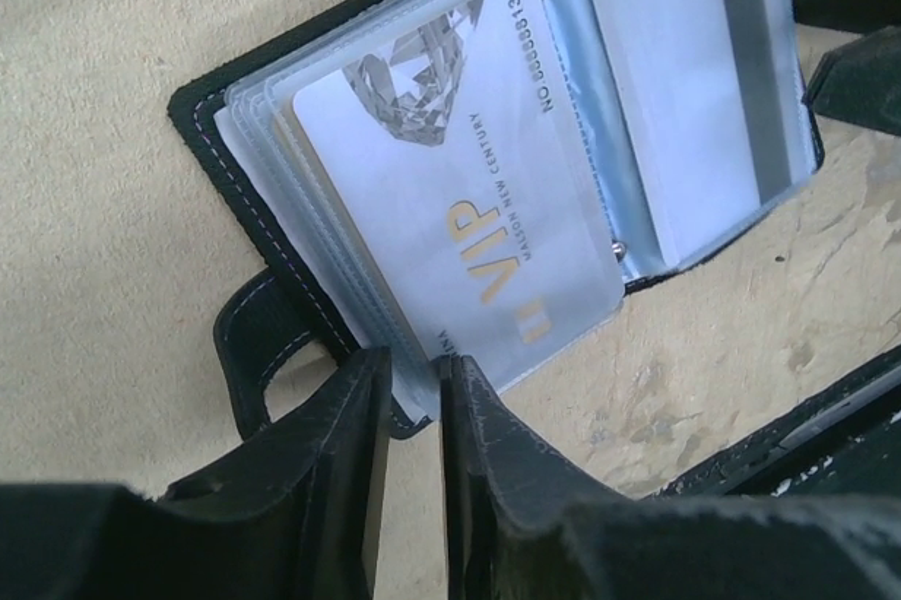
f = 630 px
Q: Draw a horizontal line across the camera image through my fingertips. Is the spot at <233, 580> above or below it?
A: The spot at <233, 580> appears below the fingertips in the camera image.
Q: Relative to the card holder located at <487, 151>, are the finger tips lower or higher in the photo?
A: The finger tips are lower in the photo.
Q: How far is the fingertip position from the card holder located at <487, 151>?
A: Around 5 centimeters to the card holder located at <487, 151>.
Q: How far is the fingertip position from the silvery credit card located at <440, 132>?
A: Around 6 centimeters to the silvery credit card located at <440, 132>.
